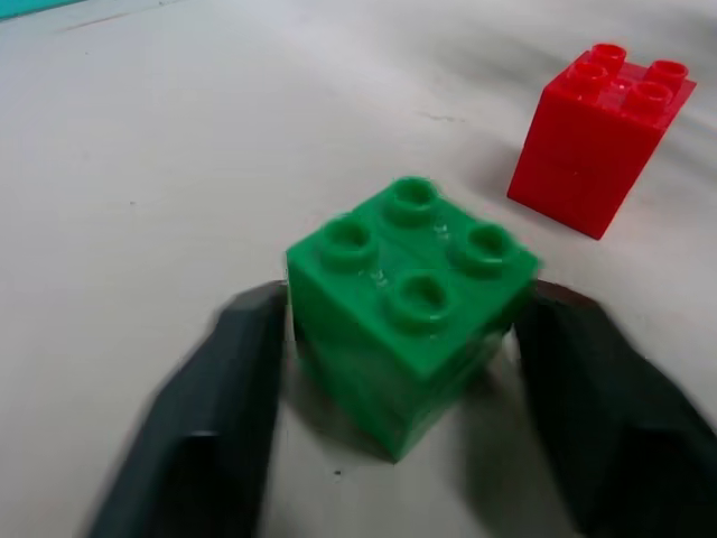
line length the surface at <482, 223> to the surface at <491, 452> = 42 mm
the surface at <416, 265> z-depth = 76 mm
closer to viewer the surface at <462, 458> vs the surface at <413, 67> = The surface at <462, 458>
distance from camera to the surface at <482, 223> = 79 mm
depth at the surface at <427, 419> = 77 mm
